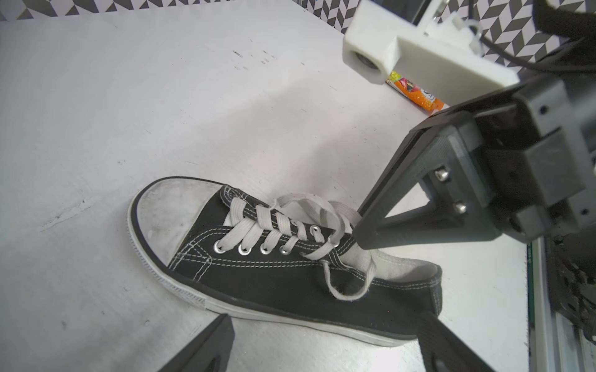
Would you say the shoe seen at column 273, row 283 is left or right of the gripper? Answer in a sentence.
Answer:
Horizontally, the shoe seen at column 273, row 283 is offset from the gripper to the left.
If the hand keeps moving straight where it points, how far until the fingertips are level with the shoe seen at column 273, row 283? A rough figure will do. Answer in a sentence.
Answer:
Counting only the direction the gripper points, the shoe seen at column 273, row 283 is ahead of the jaw tips by 6 centimetres.
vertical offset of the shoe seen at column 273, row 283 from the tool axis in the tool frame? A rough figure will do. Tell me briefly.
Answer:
Move the gripper 4 centimetres down.
